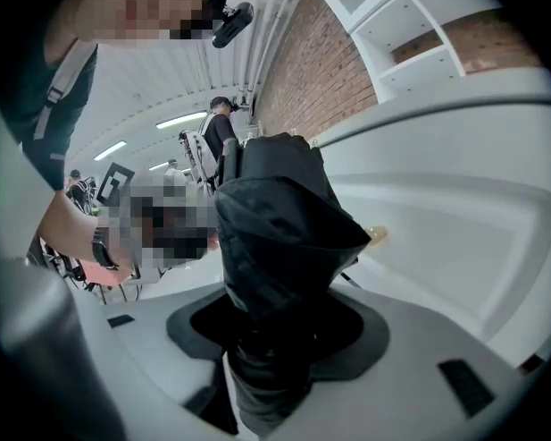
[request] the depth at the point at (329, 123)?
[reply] 3 ft
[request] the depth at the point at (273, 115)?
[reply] 6 ft
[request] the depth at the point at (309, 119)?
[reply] 4 ft
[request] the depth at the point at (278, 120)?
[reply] 6 ft
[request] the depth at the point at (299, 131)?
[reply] 4 ft
